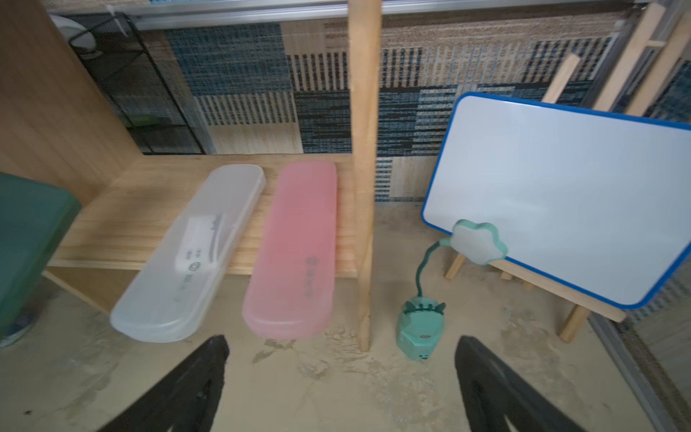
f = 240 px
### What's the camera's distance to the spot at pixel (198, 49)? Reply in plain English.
Roughly 45.5 centimeters from the viewpoint.

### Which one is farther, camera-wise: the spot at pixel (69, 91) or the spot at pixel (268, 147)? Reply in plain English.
The spot at pixel (268, 147), by depth.

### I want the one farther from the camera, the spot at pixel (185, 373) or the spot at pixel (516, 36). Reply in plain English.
It would be the spot at pixel (516, 36).

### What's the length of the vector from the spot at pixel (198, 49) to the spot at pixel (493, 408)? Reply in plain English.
It's about 60.2 centimeters.

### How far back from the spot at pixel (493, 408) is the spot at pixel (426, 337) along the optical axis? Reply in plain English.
Just about 25.2 centimeters.

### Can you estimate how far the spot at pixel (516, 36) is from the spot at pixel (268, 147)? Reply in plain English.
Just about 51.7 centimeters.

